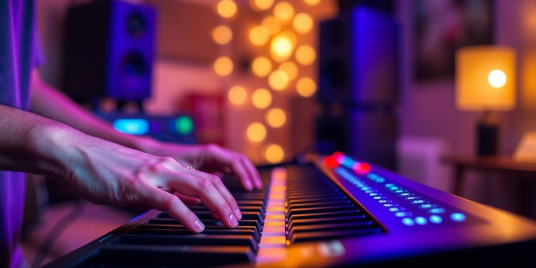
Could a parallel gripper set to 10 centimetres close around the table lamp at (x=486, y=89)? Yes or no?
No
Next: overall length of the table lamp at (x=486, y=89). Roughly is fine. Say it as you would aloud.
Thirty-nine centimetres
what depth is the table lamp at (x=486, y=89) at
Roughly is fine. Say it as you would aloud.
One hundred seventy-one centimetres
